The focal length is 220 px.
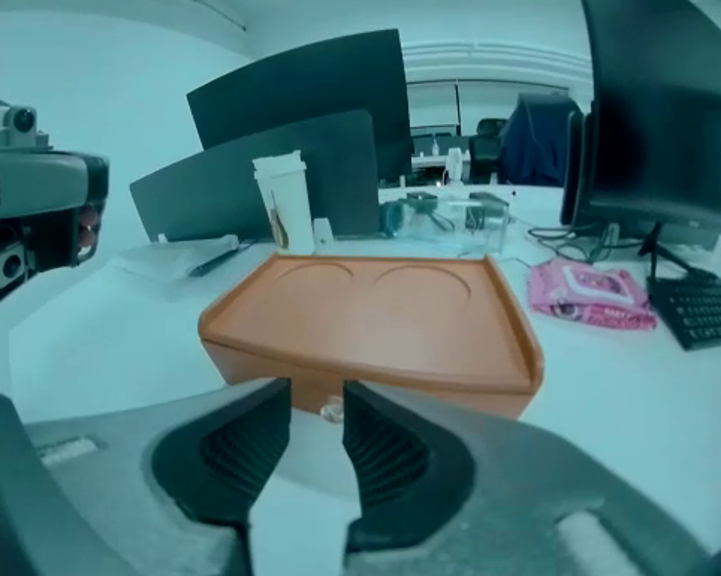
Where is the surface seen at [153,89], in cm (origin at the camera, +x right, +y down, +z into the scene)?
(-162.6, -162.1, 92.6)

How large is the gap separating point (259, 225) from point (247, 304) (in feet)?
1.250

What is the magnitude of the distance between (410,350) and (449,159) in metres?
1.057

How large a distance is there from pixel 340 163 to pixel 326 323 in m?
0.347

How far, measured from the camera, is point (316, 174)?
41.4 cm

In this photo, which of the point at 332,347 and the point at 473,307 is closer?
the point at 332,347

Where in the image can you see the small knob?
(331, 406)

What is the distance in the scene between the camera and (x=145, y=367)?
208mm

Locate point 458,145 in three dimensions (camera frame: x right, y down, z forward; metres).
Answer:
(1.461, -1.957, 2.784)

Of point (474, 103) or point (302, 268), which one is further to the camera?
point (474, 103)

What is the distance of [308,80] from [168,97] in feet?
6.483

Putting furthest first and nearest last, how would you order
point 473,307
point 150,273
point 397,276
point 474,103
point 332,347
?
1. point 474,103
2. point 150,273
3. point 397,276
4. point 473,307
5. point 332,347

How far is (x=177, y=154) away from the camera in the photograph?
1344mm

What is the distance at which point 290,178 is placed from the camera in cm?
32.8

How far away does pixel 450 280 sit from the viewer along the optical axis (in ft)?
0.687

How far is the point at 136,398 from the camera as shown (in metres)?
0.171

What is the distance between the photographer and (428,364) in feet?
0.469

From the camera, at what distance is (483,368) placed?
136mm
